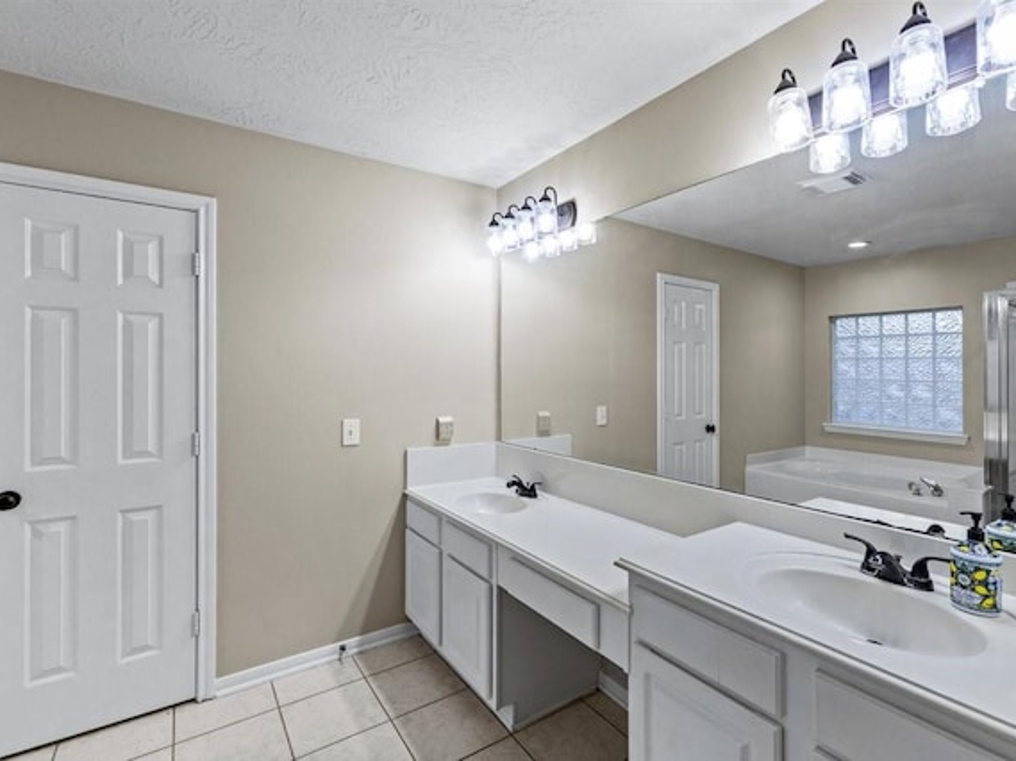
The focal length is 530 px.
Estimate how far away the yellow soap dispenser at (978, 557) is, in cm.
108.8
